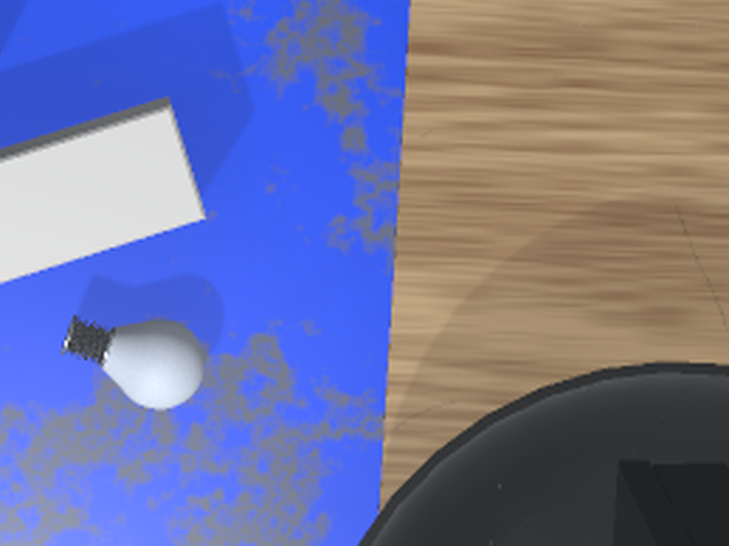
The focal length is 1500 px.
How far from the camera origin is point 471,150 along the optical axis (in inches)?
16.81

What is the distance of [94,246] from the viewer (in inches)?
14.96

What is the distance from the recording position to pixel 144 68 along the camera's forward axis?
41.0 cm

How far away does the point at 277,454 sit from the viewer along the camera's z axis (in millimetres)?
436

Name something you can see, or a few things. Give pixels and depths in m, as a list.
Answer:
- bulb (142, 358): 0.401 m
- block (26, 206): 0.376 m

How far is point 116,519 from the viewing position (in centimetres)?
43.2
